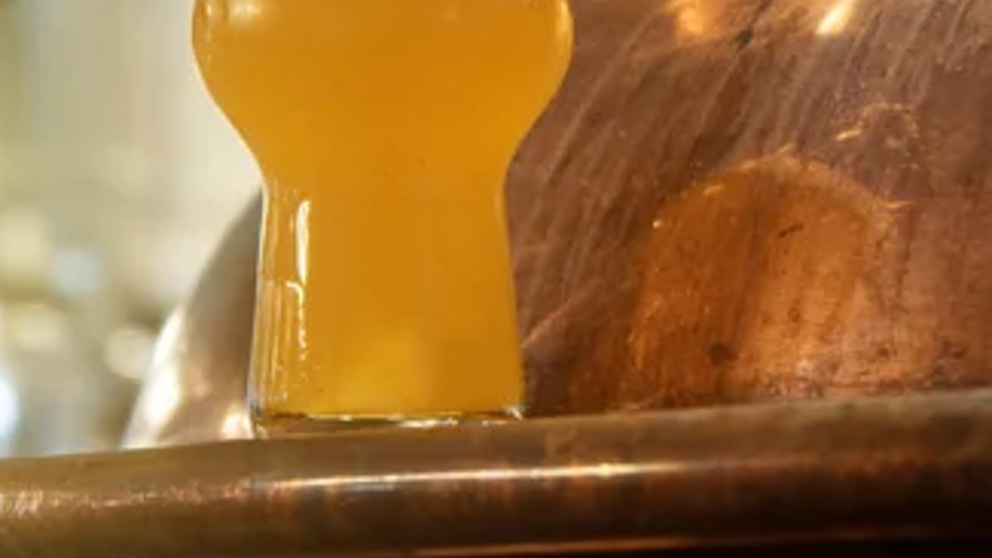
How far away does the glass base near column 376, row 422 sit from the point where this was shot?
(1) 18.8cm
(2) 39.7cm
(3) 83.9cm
3
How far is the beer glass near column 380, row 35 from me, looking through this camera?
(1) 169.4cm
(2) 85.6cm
2
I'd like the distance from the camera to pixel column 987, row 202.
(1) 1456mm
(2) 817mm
2
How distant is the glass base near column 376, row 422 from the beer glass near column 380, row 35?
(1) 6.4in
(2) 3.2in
2
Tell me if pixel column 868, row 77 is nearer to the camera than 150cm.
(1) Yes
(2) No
1
